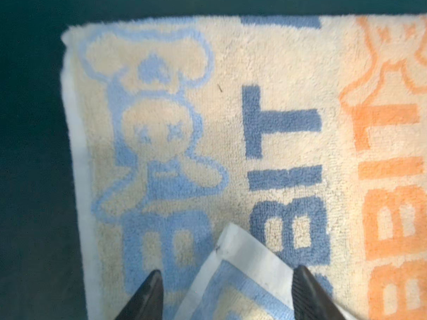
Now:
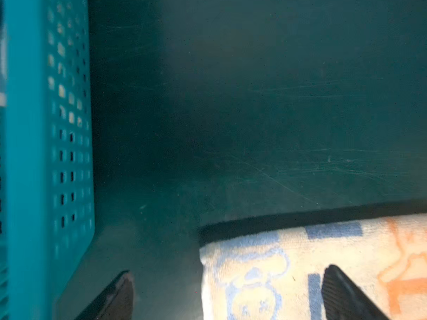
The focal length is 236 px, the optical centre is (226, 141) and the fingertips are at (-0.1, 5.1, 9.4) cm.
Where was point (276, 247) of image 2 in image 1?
[189, 28]
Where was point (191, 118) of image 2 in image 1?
out of view
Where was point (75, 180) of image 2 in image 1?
out of view
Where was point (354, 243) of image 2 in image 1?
[308, 37]
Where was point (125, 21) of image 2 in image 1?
out of view
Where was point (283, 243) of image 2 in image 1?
[201, 24]
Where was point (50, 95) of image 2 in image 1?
out of view
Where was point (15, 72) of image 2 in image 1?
out of view
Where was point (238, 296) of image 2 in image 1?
[131, 110]
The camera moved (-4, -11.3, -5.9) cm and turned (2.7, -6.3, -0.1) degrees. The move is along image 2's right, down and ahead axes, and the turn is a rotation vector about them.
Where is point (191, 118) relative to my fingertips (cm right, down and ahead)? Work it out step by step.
Same point in image 1: out of view, so can't triangulate
Estimated depth ≈ 18.5 cm
Right of the camera = (x − centre x) × depth / focal length = (191 − 226) × 18.5 / 236 = -2.7 cm
Down from the camera = (y − centre y) × depth / focal length = (118 − 141) × 18.5 / 236 = -1.8 cm
From the fingertips = (right, down, depth) − fingertips = (-2.7, -1.8, 18.5) − (-0.1, 5.1, 9.4) = (-2.6, -6.9, 9.1) cm
Would closing now pinch that exact spot? no
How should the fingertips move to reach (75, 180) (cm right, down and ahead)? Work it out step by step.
Same point in image 1: out of view, so can't triangulate
Estimated depth ≈ 13.7 cm
Right of the camera ≈ -8.8 cm
Down from the camera ≈ 2.1 cm
From the fingertips = (right, down, depth) − fingertips = (-8.8, 2.1, 13.7) − (-0.1, 5.1, 9.4) = (-8.7, -3.0, 4.3) cm
Would closing now pinch that exact spot? no
